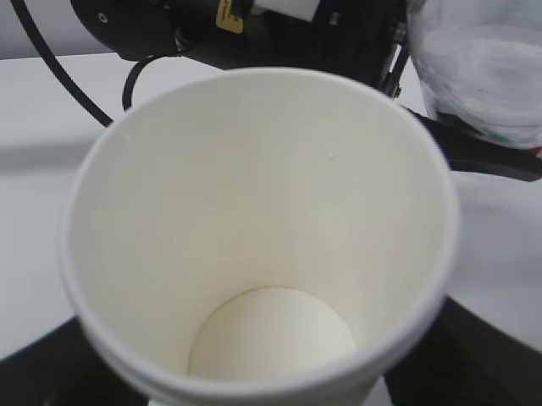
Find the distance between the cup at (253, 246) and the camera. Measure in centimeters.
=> 14.6 cm.
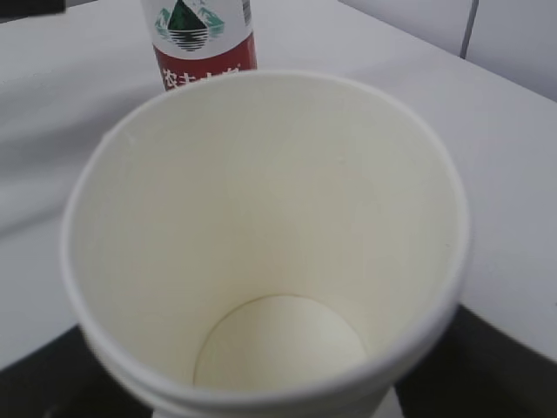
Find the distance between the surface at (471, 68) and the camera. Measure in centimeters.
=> 39.3 cm.
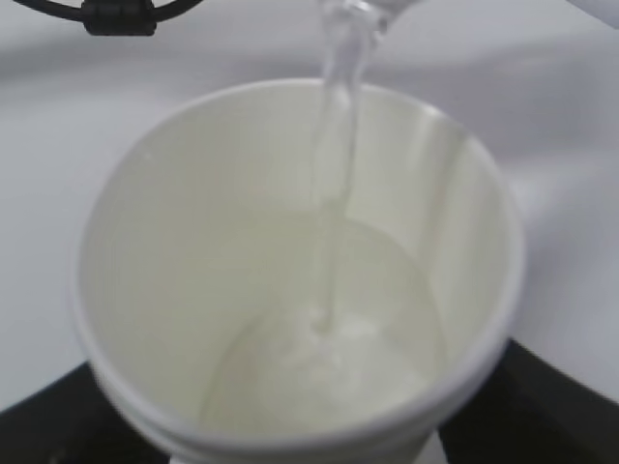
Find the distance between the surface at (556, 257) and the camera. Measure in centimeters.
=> 21.3 cm.
